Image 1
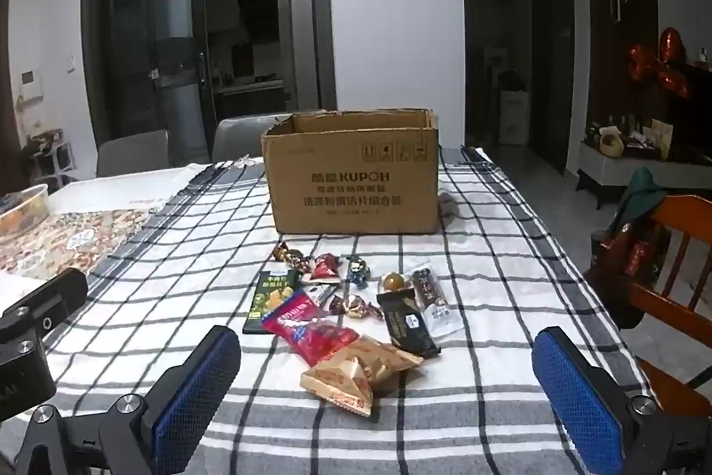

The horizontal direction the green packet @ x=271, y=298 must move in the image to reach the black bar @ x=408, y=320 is right.
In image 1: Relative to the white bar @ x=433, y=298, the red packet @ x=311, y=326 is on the left in the image.
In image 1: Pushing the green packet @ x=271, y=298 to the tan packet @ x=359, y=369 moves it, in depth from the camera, closer
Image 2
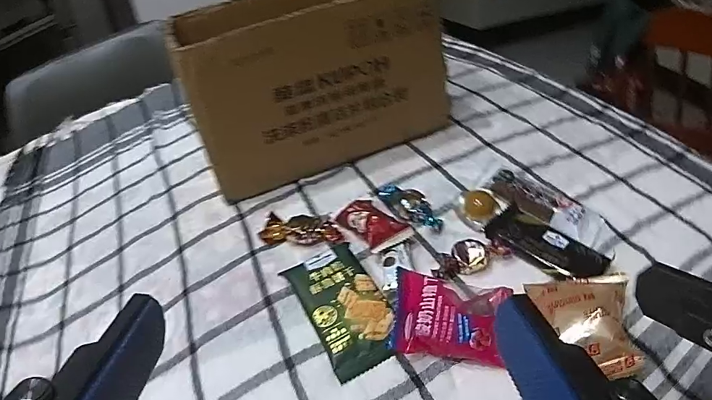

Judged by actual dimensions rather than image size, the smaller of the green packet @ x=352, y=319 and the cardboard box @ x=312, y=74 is the green packet.
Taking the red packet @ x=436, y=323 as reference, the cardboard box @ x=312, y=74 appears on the left side in the photo.
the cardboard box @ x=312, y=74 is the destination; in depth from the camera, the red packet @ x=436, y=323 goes farther
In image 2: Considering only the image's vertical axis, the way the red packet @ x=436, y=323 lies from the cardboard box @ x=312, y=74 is down.
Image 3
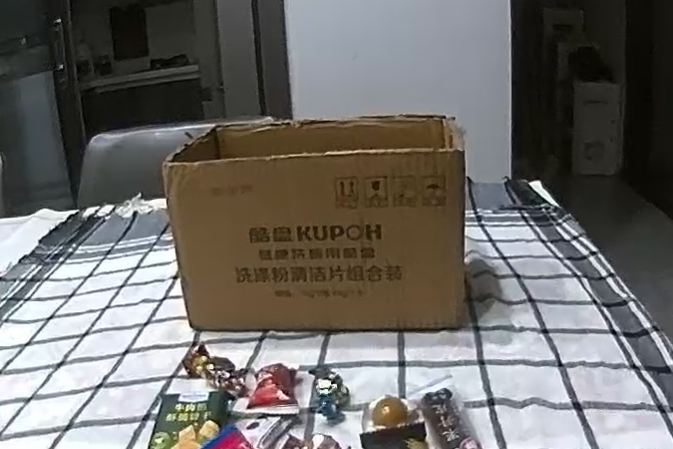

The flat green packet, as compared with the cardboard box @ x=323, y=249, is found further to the left in the image.
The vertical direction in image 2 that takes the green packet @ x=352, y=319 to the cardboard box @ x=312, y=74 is up.
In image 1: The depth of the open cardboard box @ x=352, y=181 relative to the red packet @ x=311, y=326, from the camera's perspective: farther.
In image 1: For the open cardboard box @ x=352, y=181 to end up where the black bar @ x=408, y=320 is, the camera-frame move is 2.5 in to the right, 5.7 in down and 5.3 in back.
